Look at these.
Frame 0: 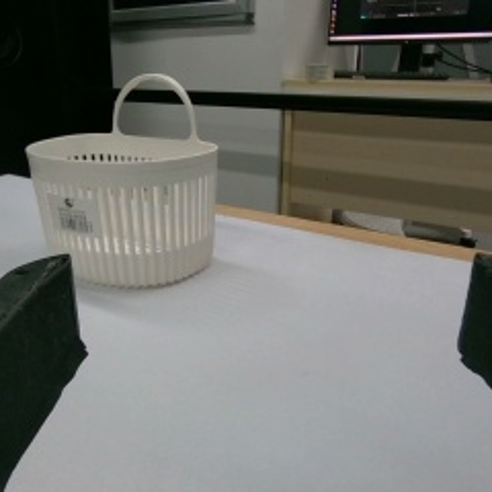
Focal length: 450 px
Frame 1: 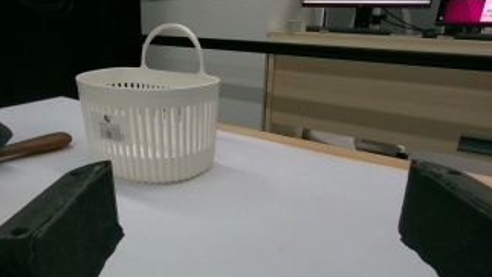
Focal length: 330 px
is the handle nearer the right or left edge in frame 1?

Left

